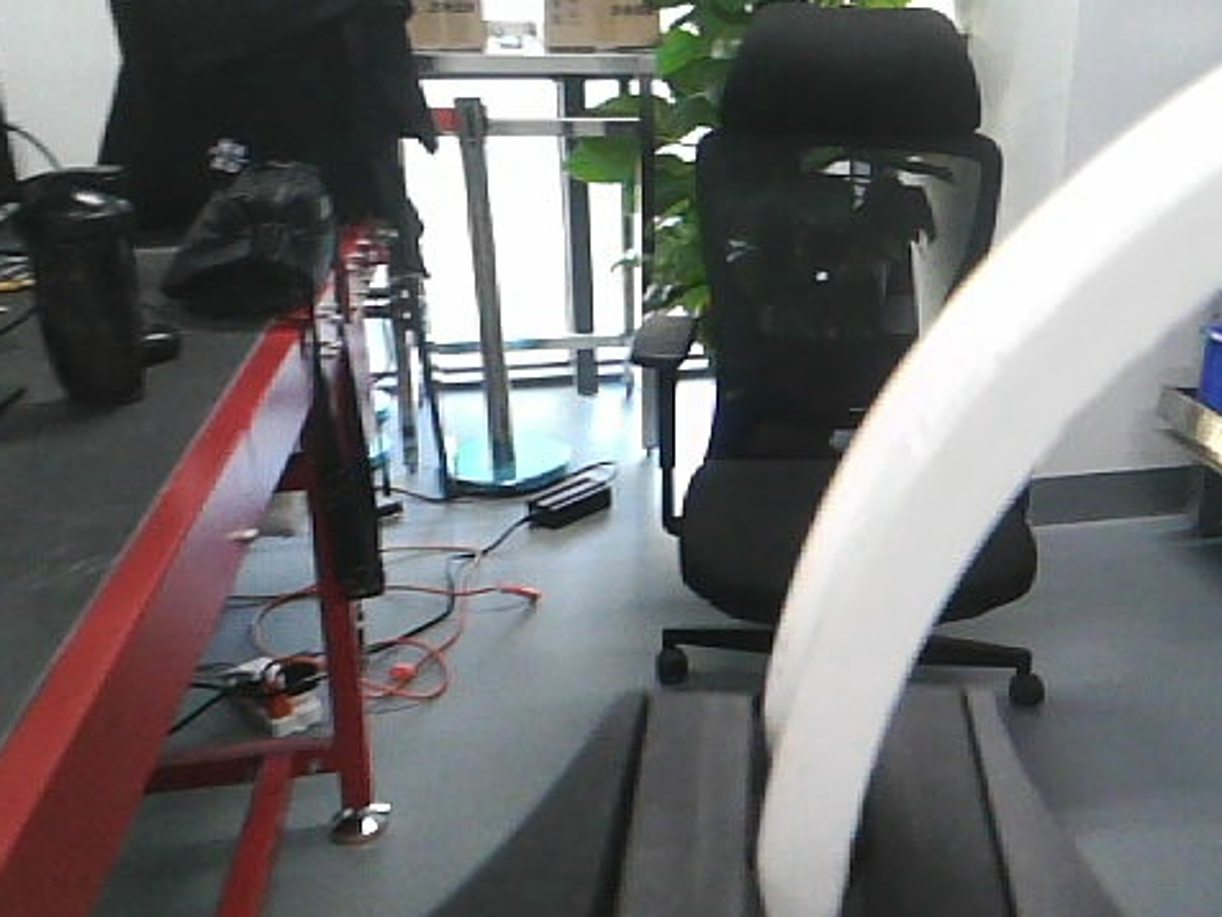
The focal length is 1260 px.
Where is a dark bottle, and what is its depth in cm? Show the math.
Location: (88, 291)
Edges: (53, 173), (130, 402)
Apparent size = sqrt((130 - 53)**2 + (402 - 173)**2) = 242 px
Actual size ~ 20.7 cm
Depth = focal length * actual size / apparent size = 1260 * 20.7 / 242 = 107.8 cm
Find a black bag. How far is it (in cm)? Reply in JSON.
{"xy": [247, 240], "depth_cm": 136.2}
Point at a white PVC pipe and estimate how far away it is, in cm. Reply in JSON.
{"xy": [1197, 160], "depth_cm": 7.4}
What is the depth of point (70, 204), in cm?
107.0
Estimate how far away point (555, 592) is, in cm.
229.7
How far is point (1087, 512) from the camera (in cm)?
260.2
